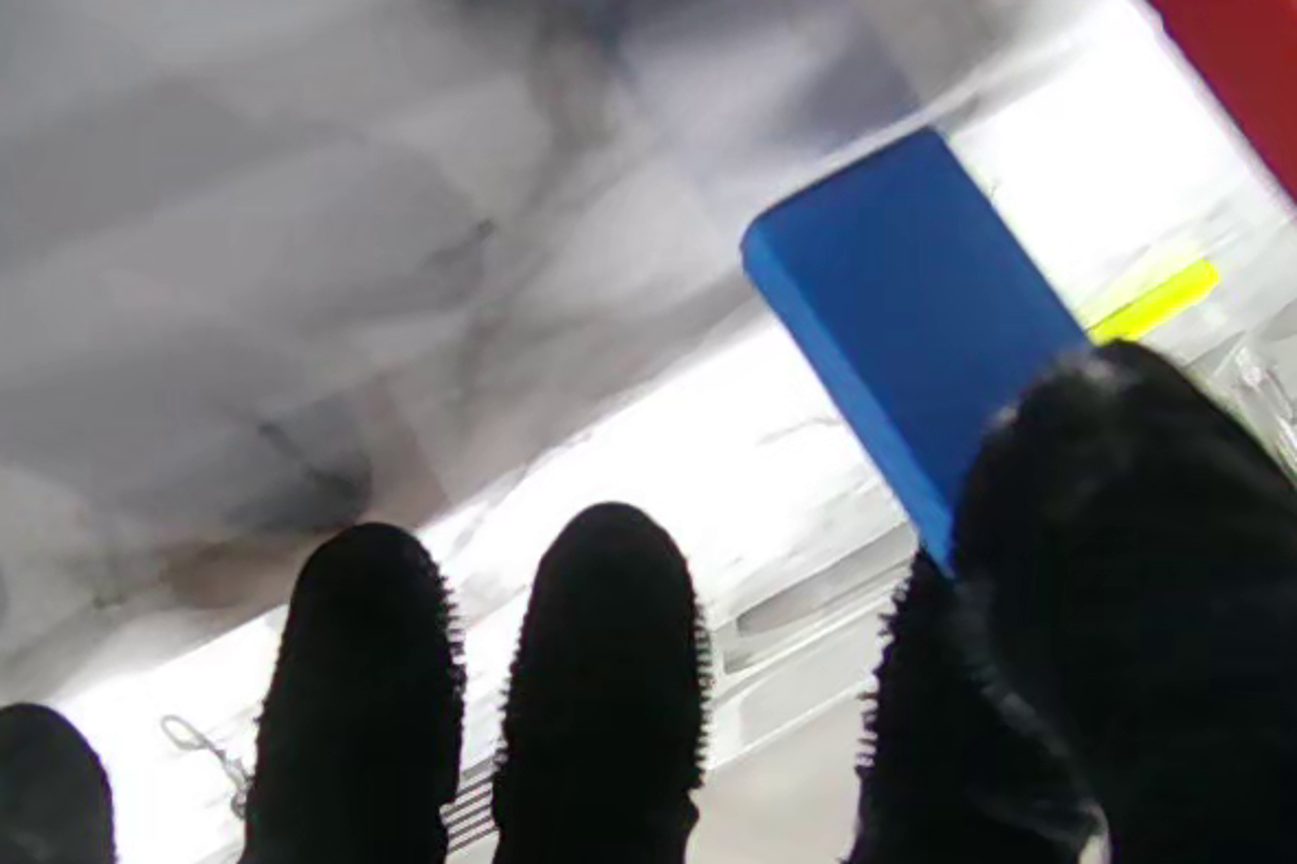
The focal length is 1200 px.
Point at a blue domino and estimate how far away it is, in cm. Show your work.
Pixel: (906, 313)
Opposite edges: (833, 406), (1040, 273)
Size in the image = sqrt((1040 - 833)^2 + (406 - 273)^2) = 246 px
True size: about 2.2 cm
Depth = focal length * true size / size in the image = 1200 * 2.2 / 246 = 10.7 cm
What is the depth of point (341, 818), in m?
0.100
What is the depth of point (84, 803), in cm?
10.0
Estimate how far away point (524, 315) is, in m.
0.096
